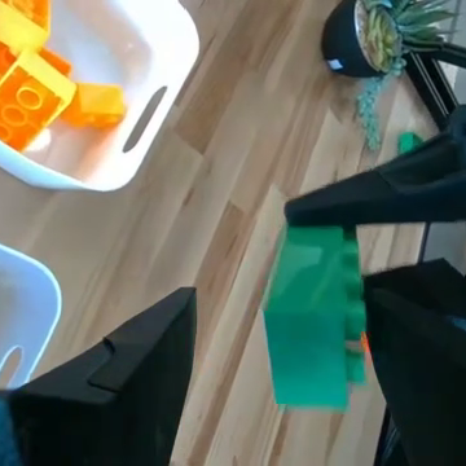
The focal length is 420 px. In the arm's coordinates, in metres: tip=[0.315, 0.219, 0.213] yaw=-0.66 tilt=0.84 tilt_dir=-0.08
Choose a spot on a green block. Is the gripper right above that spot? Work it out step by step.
Green block: at (315, 306)
Where the gripper would land: (288, 310)
Offset right in the picture ≈ -0.001 m
Offset up in the picture ≈ 0.002 m
Picture right, in the arm's axes = (cos(yaw), sin(yaw)) = (cos(-0.66), sin(-0.66)) = (0.790, -0.613)
Picture up, in the arm's axes = (-sin(yaw), cos(yaw)) = (0.613, 0.790)
Move = offset right × picture right + offset up × picture up = -0.001 × (0.790, -0.613) + 0.002 × (0.613, 0.790) = (0.000, 0.002) m
New position = tip + move = (0.315, 0.219) + (0.000, 0.002) = (0.315, 0.221) m
Distance to move = √(0.000² + 0.002²) = 0.002 m
Lined up (within 0.02 m)? 0.002 < 0.02, so yes
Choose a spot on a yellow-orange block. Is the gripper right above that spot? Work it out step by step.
Yellow-orange block: at (30, 97)
Where the gripper would land: (288, 310)
Offset right in the picture ≈ -0.018 m
Offset up in the picture ≈ 0.106 m
Picture right, in the arm's axes = (cos(yaw), sin(yaw)) = (cos(-0.66), sin(-0.66)) = (0.790, -0.613)
Picture up, in the arm's axes = (-sin(yaw), cos(yaw)) = (0.613, 0.790)
Move = offset right × picture right + offset up × picture up = -0.018 × (0.790, -0.613) + 0.106 × (0.613, 0.790) = (0.051, 0.095) m
New position = tip + move = (0.315, 0.219) + (0.051, 0.095) = (0.366, 0.314) m
Distance to move = √(0.051² + 0.095²) = 0.108 m
Lined up (within 0.02 m)? 0.108 ≥ 0.02, so no
